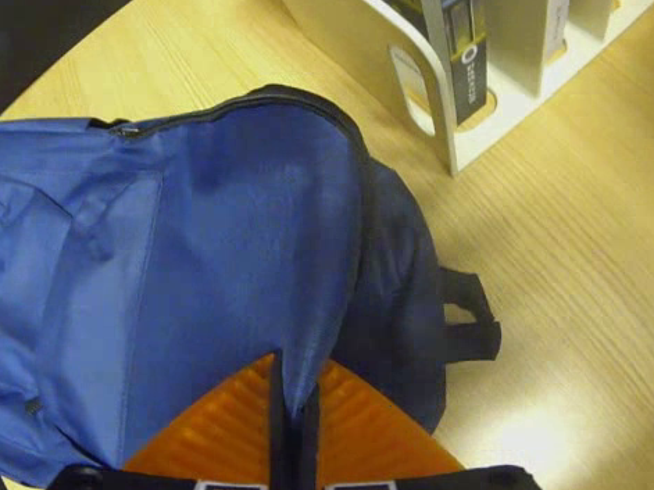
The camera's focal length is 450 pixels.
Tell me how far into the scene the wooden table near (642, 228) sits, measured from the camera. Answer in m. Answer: approximately 0.247 m
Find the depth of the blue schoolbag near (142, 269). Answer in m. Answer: approximately 0.260 m
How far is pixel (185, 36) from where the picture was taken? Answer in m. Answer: approximately 0.420 m
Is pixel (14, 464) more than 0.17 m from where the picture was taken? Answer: yes
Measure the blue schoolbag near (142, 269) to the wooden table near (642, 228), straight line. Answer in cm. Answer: approximately 32.9 cm
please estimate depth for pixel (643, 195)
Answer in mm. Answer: approximately 250 mm
